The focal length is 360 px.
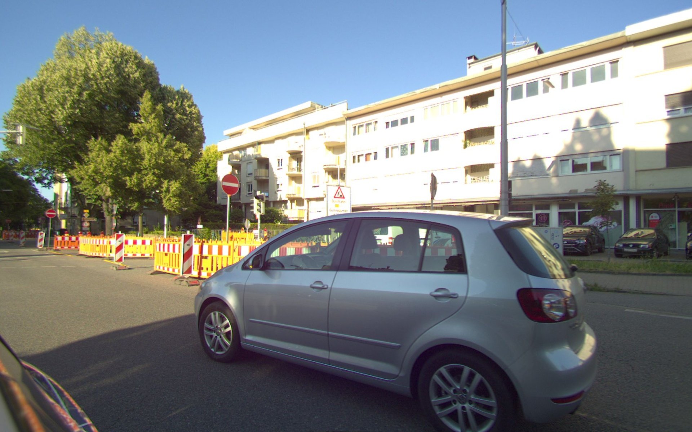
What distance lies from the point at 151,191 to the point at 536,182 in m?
28.8

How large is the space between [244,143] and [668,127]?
43.4m

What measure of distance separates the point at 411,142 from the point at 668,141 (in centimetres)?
1698

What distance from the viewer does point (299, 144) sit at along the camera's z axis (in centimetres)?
4334

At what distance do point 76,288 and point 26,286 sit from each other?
5.38ft

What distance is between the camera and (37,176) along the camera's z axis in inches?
1469

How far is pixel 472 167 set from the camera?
2944 centimetres

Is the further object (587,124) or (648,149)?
(587,124)

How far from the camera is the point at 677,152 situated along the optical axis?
20.1 meters

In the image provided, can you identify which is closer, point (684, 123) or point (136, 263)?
point (136, 263)

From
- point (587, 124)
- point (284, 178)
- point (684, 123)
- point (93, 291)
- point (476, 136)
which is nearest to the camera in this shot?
point (93, 291)

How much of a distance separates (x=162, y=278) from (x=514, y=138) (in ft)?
80.9

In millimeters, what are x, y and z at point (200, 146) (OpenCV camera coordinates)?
(-14463, -6861, 37012)

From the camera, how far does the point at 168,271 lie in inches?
420

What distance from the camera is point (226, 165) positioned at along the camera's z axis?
173 feet

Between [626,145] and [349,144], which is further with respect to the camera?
[349,144]

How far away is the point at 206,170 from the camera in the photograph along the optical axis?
5852 cm

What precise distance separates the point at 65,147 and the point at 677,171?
4243 cm

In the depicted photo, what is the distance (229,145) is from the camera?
5226cm

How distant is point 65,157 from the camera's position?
96.0ft

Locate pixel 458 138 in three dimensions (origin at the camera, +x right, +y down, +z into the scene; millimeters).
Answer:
(9480, -5980, 28819)

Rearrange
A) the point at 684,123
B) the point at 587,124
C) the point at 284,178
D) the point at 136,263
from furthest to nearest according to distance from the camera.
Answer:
1. the point at 284,178
2. the point at 587,124
3. the point at 684,123
4. the point at 136,263

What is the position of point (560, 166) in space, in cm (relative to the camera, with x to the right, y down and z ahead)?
(1468, -312, 2402)
